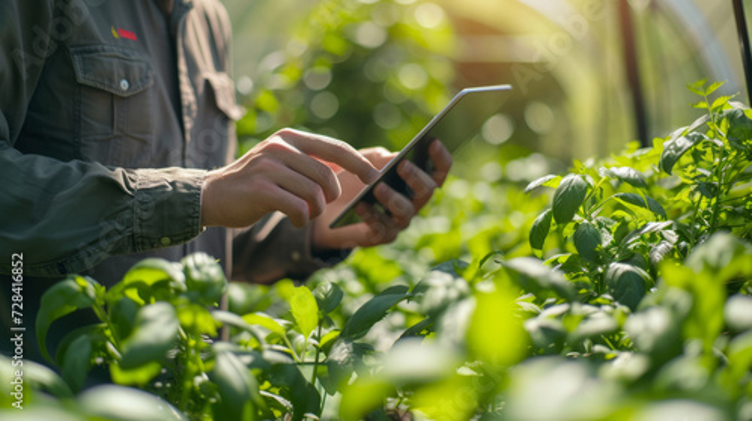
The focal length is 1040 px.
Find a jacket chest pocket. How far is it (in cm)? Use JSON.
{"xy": [113, 104], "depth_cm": 110.1}
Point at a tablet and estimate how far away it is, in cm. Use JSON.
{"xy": [441, 130], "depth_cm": 109.3}
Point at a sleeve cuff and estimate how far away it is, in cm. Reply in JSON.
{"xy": [167, 206], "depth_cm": 93.3}
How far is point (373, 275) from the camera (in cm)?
134.7
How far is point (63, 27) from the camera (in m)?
1.044
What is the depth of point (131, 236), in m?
0.932
